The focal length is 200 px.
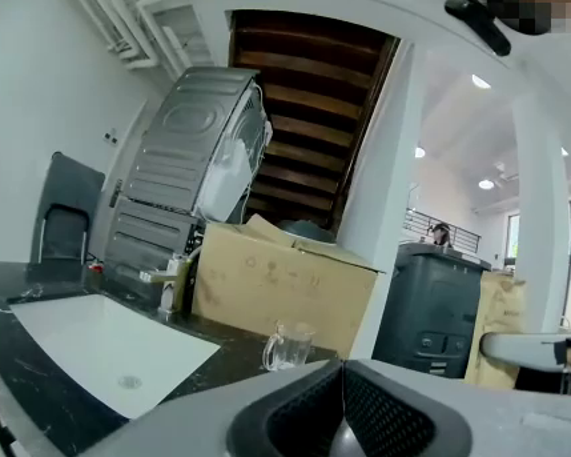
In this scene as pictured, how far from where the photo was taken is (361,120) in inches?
62.75

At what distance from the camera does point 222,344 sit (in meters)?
0.440

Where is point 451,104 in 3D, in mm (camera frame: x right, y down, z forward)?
(2294, -2002, 2154)

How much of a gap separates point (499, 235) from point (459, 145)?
275.6 cm

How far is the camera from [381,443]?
4.5cm

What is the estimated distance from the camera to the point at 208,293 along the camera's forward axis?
1.958 feet

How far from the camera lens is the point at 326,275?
516 millimetres

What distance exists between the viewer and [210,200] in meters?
0.979

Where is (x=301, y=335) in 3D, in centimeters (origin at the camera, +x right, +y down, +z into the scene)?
(2.5, 21.8, 38.0)

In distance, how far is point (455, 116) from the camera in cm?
228.0

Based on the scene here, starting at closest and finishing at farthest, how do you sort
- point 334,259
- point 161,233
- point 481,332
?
point 481,332 → point 334,259 → point 161,233

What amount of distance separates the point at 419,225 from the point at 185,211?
4.542 m

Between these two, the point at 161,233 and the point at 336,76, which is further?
the point at 336,76

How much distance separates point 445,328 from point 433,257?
373 mm

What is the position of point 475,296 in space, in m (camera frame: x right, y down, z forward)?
(0.993, 0.340, 0.713)

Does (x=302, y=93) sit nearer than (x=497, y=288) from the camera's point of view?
No

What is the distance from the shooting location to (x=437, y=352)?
2.206 ft

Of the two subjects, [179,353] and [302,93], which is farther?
[302,93]

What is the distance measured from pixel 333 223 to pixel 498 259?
456.8 cm

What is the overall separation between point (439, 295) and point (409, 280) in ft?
0.564

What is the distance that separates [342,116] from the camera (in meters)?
1.671

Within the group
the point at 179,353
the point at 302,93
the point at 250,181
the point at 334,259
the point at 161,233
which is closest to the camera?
the point at 179,353

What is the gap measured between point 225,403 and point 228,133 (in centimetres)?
113.3
